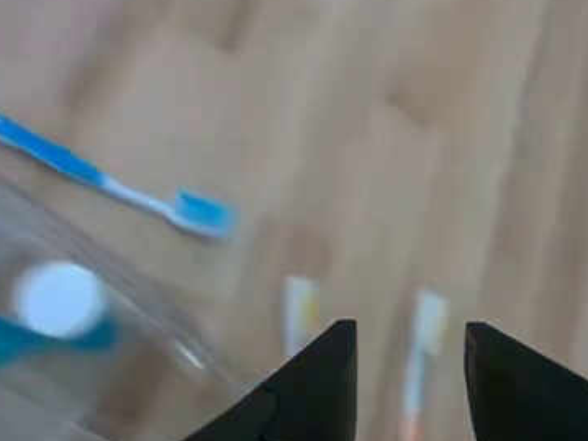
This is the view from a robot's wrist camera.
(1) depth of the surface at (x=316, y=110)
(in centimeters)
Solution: Approximately 30.3 cm.
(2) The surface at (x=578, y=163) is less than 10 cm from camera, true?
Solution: No.
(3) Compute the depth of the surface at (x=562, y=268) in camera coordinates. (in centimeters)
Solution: Approximately 32.1 cm.
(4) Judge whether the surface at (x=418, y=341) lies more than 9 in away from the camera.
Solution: Yes.
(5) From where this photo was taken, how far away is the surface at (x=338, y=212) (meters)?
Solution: Approximately 0.294 m.
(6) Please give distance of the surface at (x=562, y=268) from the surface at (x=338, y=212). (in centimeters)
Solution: Approximately 15.4 cm.
